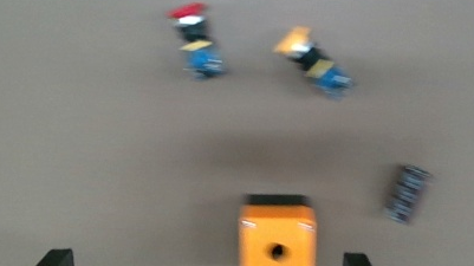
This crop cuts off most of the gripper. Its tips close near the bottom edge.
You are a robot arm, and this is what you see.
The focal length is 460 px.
Query: The orange box at <276, 244> closer than 23 inches to the fingertips?
Result: Yes.
